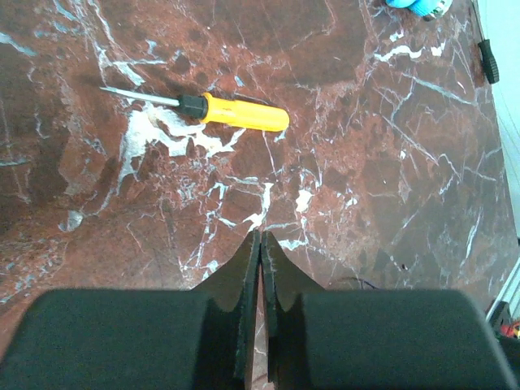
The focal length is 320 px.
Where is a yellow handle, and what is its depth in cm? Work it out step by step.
Pixel: (233, 113)
Edge pixels: (243, 127), (246, 102)
Span in the image = sqrt((246 - 243)^2 + (127 - 102)^2) = 25 px
Actual span: about 1.6 cm
Distance = focal length * actual span / span in the image = 320 * 1.6 / 25 = 20.5 cm
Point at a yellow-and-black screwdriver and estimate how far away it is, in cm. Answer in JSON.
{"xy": [208, 109], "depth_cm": 19.5}
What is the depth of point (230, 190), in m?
0.222
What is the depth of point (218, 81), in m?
0.219
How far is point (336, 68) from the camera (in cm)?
29.9
